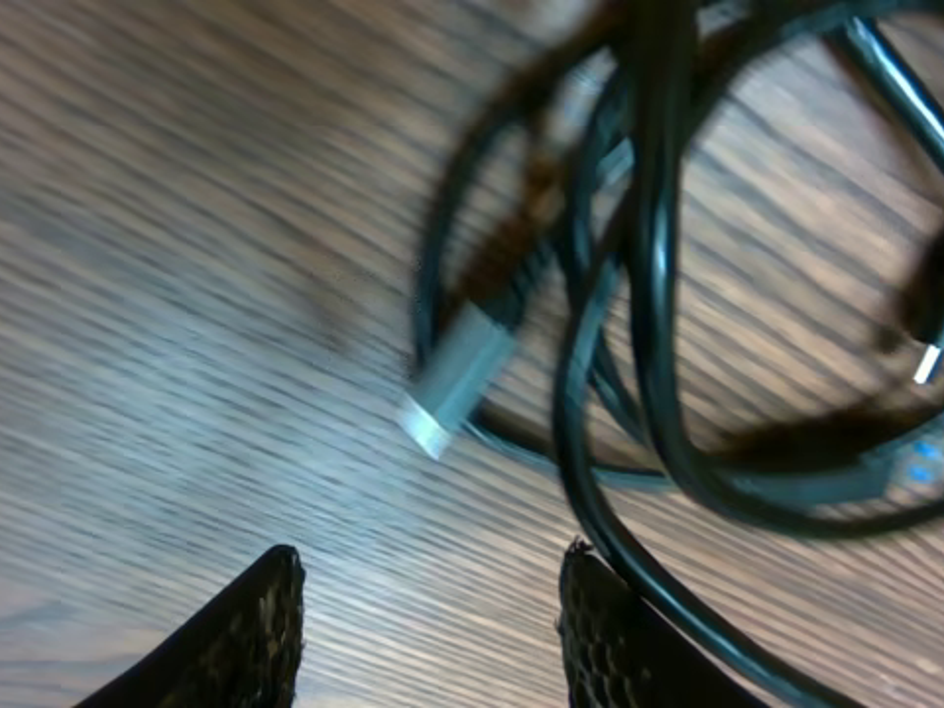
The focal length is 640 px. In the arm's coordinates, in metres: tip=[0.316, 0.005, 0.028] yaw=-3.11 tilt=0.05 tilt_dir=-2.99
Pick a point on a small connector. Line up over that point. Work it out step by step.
Small connector: at (471, 356)
Spot straight below the gripper: (427, 440)
Error right in the picture ≈ 0.008 m
Error up in the picture ≈ 0.024 m
Picture right, in the arm's axes = (cos(yaw), sin(yaw)) = (cos(-3.11), sin(-3.11)) = (-1.000, -0.032)
Picture up, in the arm's axes = (-sin(yaw), cos(yaw)) = (0.032, -1.000)
Move = error right * picture right + error up * picture up = 0.008 * (-1.000, -0.032) + 0.024 * (0.032, -1.000) = (-0.007, -0.024) m
Target = tip + move = (0.316, 0.005) + (-0.007, -0.024) = (0.309, -0.019) m
Length of the move = sqrt((-0.007)^2 + (-0.024)^2) = 0.025 m
Lined up already (within 0.02 m)? 0.025 >= 0.02, so no
